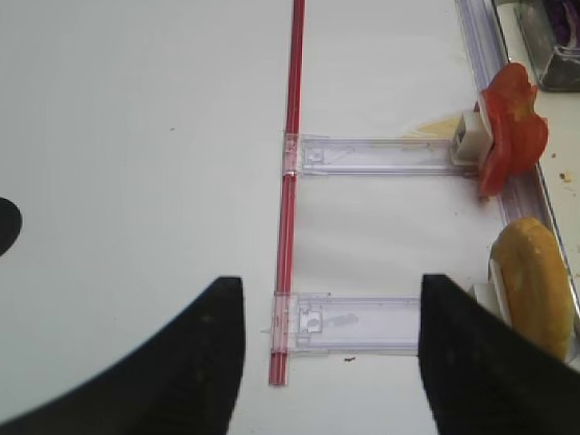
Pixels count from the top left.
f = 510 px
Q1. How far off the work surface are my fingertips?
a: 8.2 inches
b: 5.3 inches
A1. a: 8.2 inches

